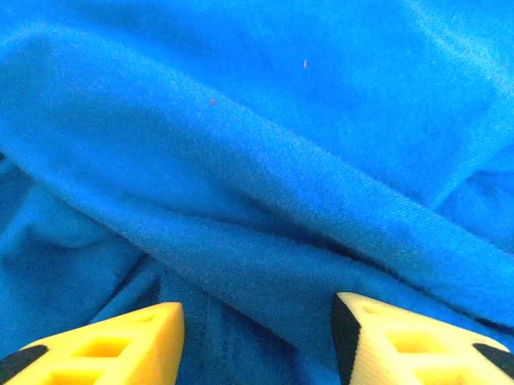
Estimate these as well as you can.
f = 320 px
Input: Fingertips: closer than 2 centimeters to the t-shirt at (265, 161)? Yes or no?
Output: No.
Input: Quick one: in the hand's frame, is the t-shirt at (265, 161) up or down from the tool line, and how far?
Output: Up by 4.4 centimeters.
